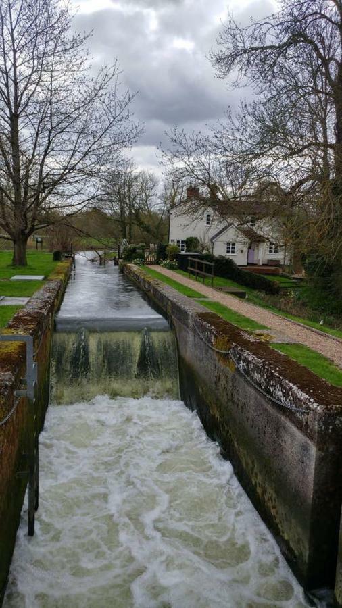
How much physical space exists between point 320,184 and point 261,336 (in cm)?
763

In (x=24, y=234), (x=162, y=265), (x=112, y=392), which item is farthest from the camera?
(x=162, y=265)

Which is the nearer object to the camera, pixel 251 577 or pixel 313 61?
pixel 251 577

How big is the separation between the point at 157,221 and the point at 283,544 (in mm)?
49439

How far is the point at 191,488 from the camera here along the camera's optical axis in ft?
19.3

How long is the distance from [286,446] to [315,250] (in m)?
13.4

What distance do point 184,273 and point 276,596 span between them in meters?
18.7

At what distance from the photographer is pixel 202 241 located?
41625mm

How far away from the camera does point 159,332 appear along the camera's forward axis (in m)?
9.84

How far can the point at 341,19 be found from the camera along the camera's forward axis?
1525 centimetres

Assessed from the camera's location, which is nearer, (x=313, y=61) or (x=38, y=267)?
(x=313, y=61)

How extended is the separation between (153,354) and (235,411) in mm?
3359

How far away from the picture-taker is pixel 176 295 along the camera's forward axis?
1187 centimetres

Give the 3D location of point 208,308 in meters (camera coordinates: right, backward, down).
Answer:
(0.88, -10.40, 0.10)

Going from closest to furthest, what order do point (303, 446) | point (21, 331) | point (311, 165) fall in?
point (303, 446)
point (21, 331)
point (311, 165)

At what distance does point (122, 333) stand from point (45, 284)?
417 cm

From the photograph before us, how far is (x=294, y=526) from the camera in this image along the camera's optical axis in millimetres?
4402

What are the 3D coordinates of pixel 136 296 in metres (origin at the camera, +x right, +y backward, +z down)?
(-1.18, -14.99, -0.24)

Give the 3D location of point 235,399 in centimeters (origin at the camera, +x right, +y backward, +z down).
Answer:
(91, -625, 135)

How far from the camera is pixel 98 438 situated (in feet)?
23.1

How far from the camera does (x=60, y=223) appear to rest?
53.3 feet

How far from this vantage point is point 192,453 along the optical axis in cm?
679

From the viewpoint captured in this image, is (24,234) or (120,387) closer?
(120,387)
